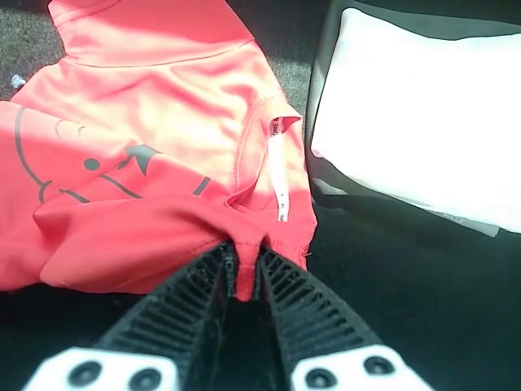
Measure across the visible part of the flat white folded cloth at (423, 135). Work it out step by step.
Actual size: about 13.0 cm
Edge pixels: (413, 204), (438, 39)
Size in the image = sqrt((438 - 413)^2 + (204 - 39)^2) = 167 px
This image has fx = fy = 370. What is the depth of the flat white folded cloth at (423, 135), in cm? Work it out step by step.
Depth = focal length * actual size / size in the image = 370 * 13.0 / 167 = 28.8 cm
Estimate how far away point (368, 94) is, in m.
0.28
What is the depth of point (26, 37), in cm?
26.7
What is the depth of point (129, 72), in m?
0.24
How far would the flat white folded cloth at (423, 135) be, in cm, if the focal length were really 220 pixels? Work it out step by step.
Depth = focal length * actual size / size in the image = 220 * 13.0 / 167 = 17.1 cm
